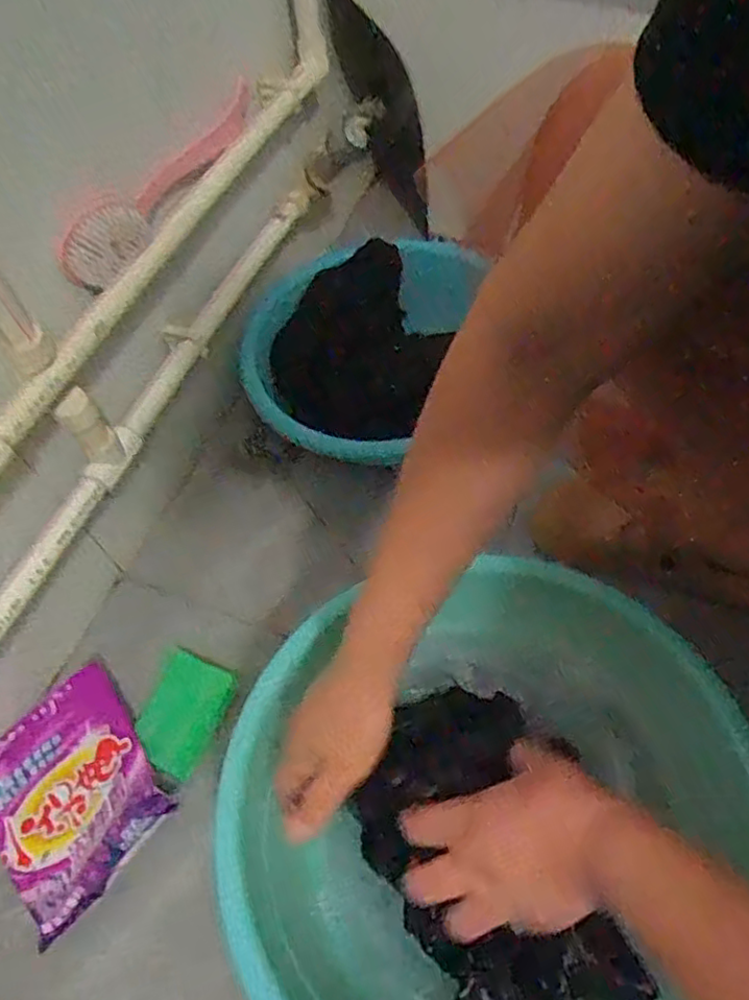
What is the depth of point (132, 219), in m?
0.618
